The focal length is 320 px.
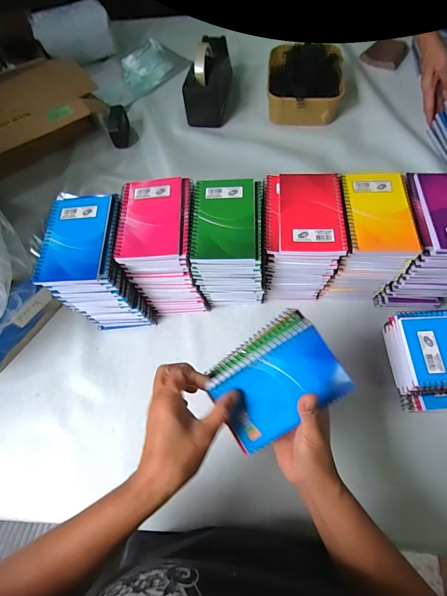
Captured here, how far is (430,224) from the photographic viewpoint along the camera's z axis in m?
0.420

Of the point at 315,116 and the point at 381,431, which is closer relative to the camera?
the point at 381,431

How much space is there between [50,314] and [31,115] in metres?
0.432

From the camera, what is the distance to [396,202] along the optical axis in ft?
1.406

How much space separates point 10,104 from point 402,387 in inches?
35.52

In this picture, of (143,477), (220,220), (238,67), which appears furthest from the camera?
(238,67)

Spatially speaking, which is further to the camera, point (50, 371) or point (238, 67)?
point (238, 67)

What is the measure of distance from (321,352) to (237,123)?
0.614 meters

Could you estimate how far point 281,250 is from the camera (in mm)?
405

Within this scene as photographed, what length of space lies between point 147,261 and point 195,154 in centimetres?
38.9

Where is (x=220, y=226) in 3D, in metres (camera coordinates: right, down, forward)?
(-0.004, -0.093, 0.420)

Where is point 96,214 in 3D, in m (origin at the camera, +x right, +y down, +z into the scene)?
(-0.174, -0.114, 0.443)

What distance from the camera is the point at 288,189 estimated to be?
1.442 feet

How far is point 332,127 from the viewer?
724 mm

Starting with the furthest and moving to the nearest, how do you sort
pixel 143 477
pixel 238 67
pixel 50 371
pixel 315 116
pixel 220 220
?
pixel 238 67 → pixel 315 116 → pixel 50 371 → pixel 220 220 → pixel 143 477

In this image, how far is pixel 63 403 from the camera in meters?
0.498

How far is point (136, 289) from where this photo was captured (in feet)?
1.591

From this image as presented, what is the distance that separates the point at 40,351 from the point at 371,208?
55.5 cm

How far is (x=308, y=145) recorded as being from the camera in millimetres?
707

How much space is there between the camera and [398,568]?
0.908ft

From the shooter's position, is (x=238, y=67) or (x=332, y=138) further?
(x=238, y=67)

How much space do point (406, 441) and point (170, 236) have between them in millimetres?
425

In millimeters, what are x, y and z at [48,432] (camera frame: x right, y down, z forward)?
(-259, 199, 481)
